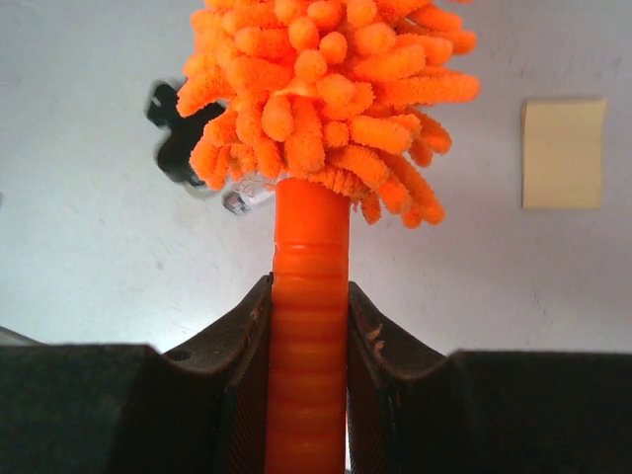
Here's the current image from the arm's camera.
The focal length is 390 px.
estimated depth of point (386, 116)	11.3 cm
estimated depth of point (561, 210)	27.6 cm
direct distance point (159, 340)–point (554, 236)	32.0 cm
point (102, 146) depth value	36.2 cm
